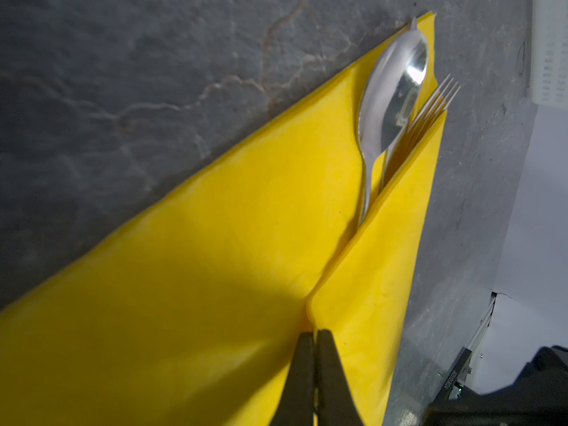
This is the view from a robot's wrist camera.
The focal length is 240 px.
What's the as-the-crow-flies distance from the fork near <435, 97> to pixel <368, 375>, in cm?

My estimate is 15.9 cm.

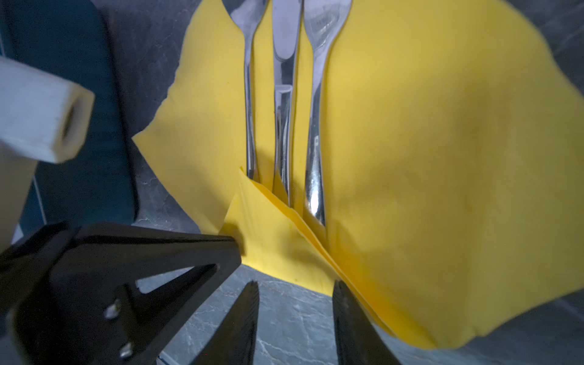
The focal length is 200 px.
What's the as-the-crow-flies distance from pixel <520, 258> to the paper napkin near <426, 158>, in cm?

My estimate is 4.5 cm.

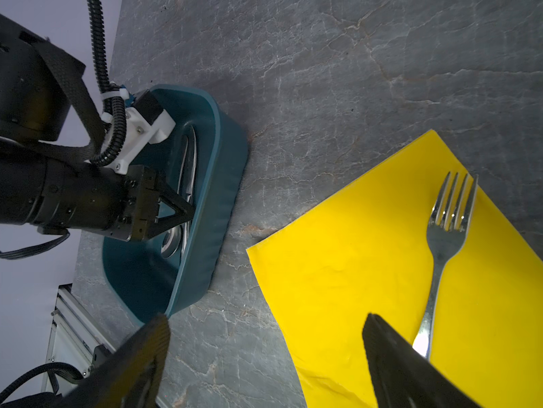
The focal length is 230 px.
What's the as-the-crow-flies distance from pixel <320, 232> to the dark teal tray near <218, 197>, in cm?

My estimate is 10.9 cm.

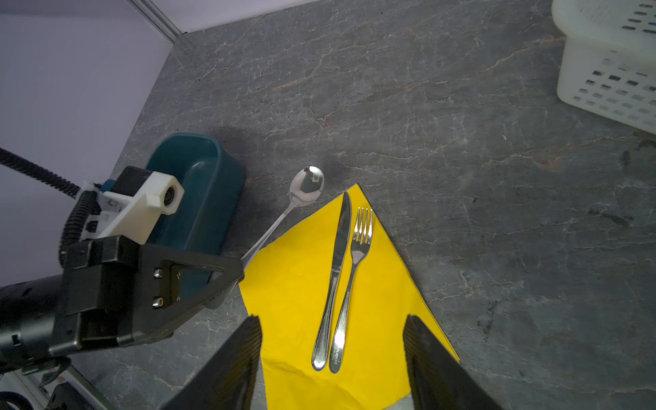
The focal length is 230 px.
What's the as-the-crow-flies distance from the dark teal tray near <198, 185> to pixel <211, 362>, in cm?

My estimate is 39.6 cm.

